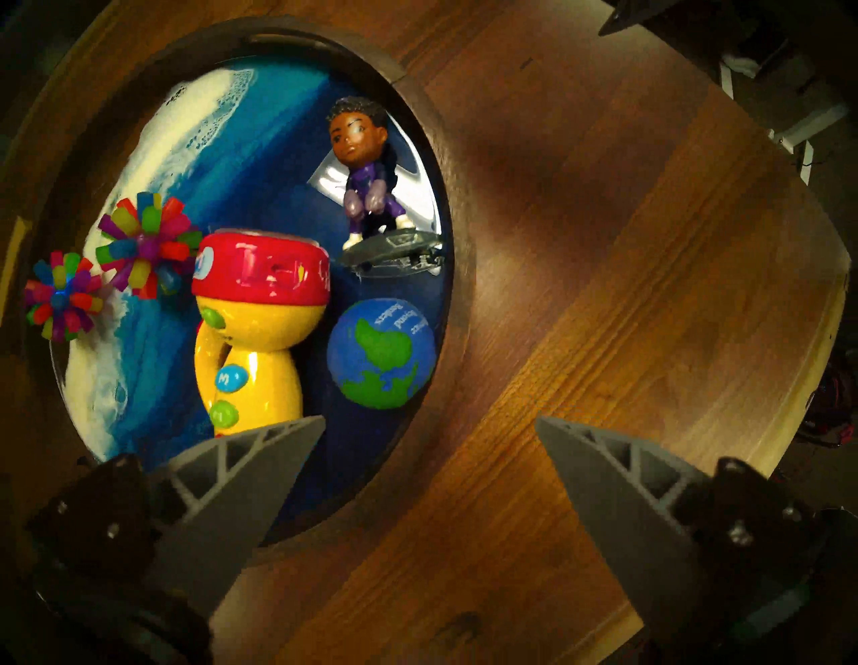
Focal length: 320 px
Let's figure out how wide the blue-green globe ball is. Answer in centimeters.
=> 6.0 cm
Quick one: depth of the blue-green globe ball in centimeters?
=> 16.8 cm
